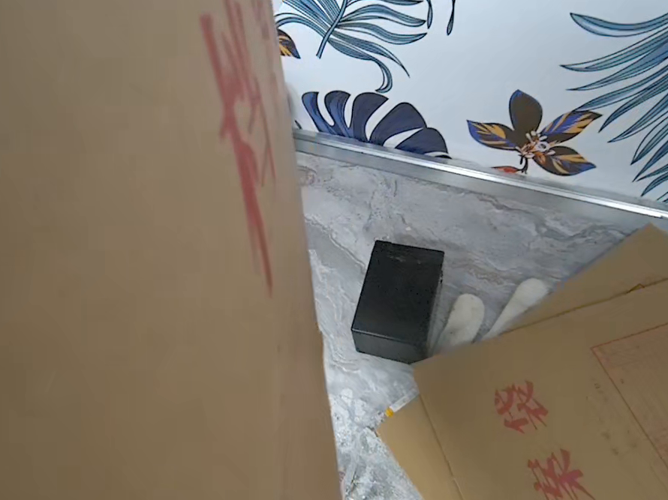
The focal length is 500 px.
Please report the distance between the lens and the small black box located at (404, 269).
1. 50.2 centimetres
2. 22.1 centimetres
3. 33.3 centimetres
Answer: 1
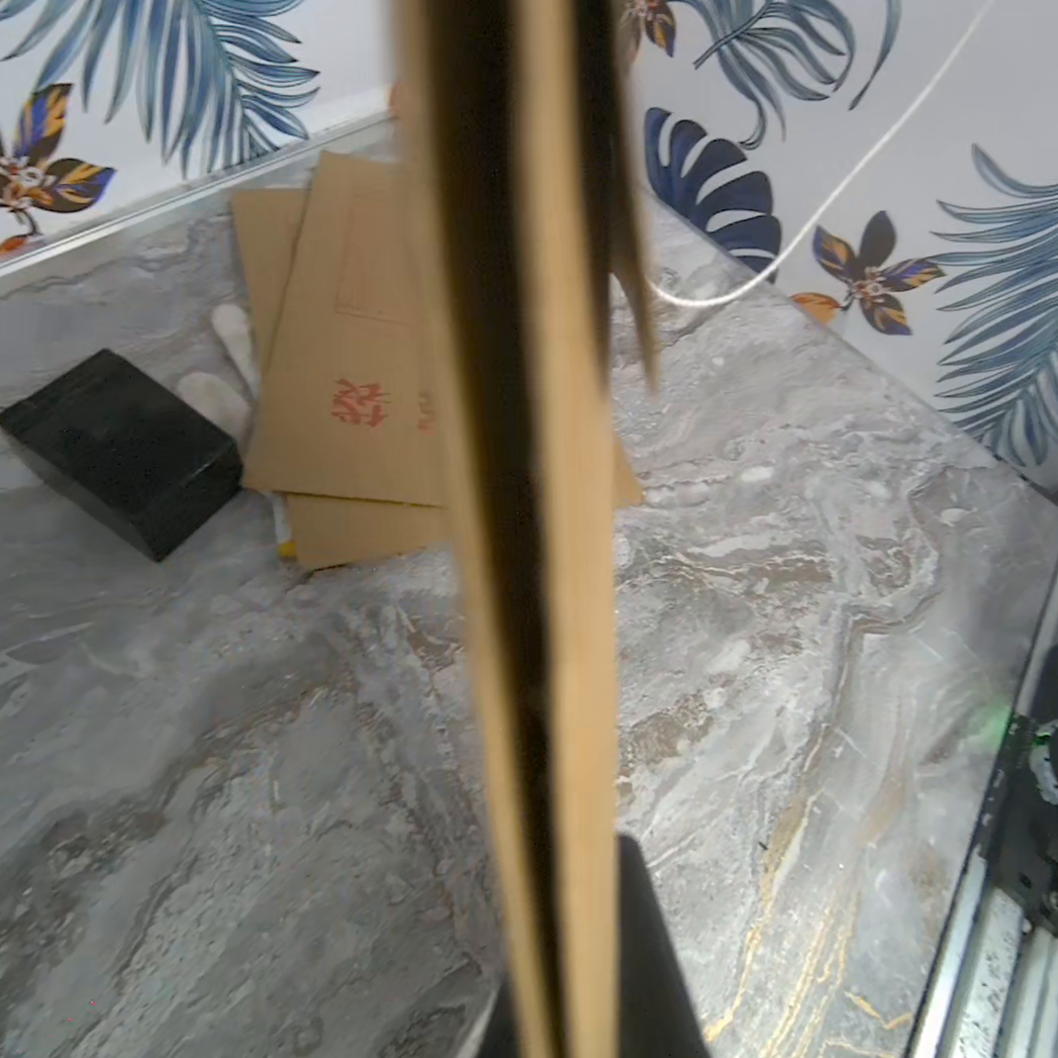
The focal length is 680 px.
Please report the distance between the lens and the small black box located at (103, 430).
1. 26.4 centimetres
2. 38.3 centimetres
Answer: 2
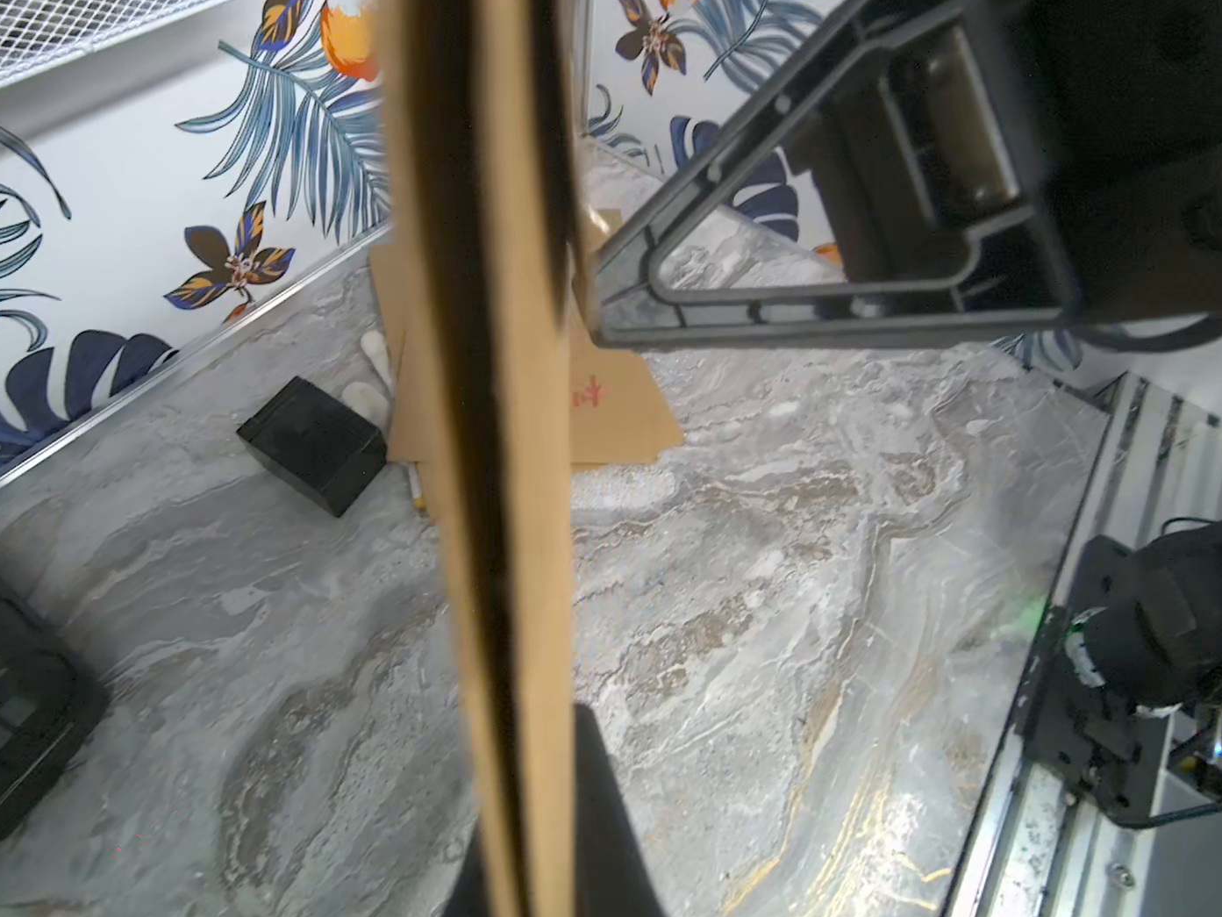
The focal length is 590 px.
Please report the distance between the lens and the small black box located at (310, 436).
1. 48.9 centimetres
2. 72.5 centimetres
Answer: 1
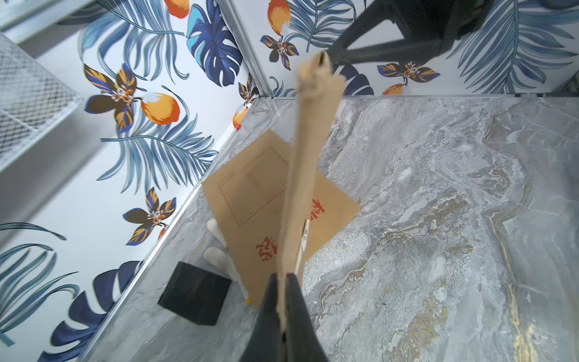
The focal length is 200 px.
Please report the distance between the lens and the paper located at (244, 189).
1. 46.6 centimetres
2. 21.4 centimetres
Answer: 1
